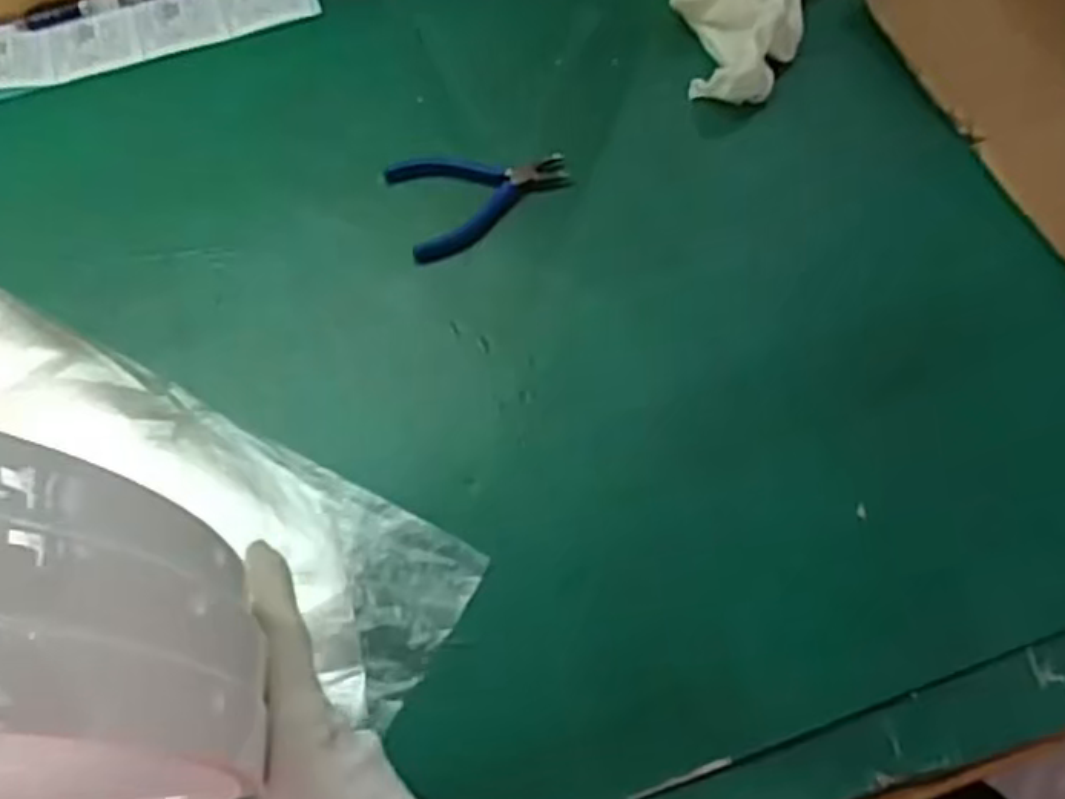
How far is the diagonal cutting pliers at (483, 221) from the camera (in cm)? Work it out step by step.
Opposite edges: (383, 174), (568, 183)
True size across the line of sight ~ 11.7 cm
Size in the image = sqrt((568 - 383)**2 + (183 - 174)**2) = 185 px
Focal length ~ 1000 px
Depth = focal length * true size / size in the image = 1000 * 11.7 / 185 = 63.2 cm
